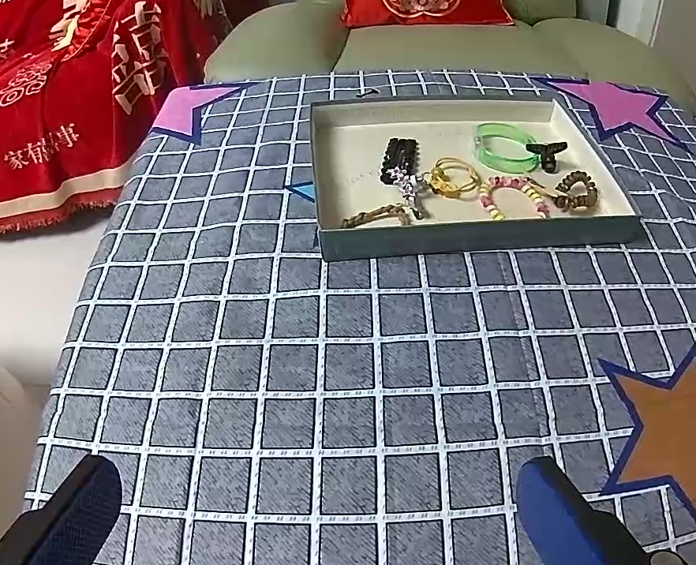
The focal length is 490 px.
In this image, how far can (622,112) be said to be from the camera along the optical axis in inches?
22.77

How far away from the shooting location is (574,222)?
15.19 inches

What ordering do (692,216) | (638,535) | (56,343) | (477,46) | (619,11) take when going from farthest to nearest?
1. (619,11)
2. (56,343)
3. (477,46)
4. (692,216)
5. (638,535)

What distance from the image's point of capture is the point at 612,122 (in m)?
0.556

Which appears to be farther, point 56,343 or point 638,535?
point 56,343

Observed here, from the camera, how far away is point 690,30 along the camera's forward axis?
1.035 m

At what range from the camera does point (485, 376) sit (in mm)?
328

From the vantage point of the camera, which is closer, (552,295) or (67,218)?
(552,295)

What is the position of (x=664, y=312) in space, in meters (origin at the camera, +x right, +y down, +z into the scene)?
(0.275, 0.021, 0.358)

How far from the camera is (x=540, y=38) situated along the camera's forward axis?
0.996 metres

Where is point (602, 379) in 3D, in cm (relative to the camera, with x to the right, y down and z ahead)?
(18.9, 6.8, 32.0)

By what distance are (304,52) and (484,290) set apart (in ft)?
2.275

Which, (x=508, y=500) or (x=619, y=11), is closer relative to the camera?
(x=508, y=500)

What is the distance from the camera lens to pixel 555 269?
1.281 feet

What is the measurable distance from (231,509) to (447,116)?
46.4cm

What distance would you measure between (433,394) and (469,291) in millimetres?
97

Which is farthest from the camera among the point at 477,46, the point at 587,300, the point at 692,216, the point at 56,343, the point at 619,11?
the point at 619,11

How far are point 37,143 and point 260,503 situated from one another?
3.848ft

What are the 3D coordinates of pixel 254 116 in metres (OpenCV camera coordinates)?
(-0.113, -0.207, 0.571)

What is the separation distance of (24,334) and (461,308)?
1.177 metres

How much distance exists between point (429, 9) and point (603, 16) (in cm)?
64.5

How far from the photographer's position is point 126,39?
887 millimetres

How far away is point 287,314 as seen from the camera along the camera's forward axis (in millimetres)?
369
